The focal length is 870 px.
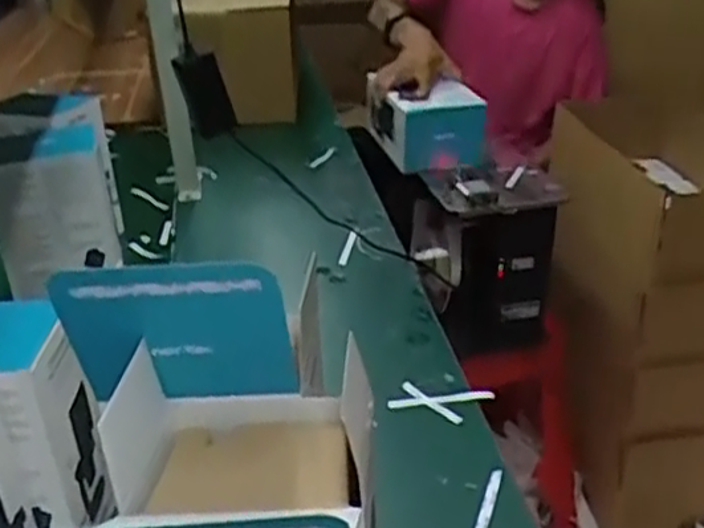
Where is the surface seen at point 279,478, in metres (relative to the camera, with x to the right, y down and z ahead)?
(-0.051, 0.150, 0.609)

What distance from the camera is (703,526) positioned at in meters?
1.643

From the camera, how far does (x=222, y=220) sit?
1.544m

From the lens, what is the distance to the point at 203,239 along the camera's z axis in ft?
5.204

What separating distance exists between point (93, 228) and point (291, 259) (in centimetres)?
40.6

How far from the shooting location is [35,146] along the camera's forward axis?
1.136 meters

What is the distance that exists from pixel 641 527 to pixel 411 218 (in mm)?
748

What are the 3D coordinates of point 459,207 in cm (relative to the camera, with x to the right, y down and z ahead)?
(16.7, -8.8, 135.1)

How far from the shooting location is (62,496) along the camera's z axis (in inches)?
29.51

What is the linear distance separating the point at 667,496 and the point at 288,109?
1.085 metres

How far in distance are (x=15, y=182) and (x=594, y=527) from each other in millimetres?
1237

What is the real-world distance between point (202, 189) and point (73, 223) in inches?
16.48

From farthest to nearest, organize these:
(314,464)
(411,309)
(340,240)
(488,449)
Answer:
1. (340,240)
2. (411,309)
3. (488,449)
4. (314,464)

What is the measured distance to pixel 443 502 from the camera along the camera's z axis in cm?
82.4

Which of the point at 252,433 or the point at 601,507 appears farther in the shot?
the point at 601,507

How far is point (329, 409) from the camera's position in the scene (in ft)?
2.021

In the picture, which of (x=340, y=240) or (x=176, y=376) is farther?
(x=340, y=240)

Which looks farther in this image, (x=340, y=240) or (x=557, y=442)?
(x=557, y=442)

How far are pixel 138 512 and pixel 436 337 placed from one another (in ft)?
2.008

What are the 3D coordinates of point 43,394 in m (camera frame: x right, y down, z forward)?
(-0.253, 0.107, 0.712)

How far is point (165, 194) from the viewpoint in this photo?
1.593 metres

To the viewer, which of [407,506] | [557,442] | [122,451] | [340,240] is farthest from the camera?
[557,442]

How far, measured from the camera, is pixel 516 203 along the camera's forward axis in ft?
4.370
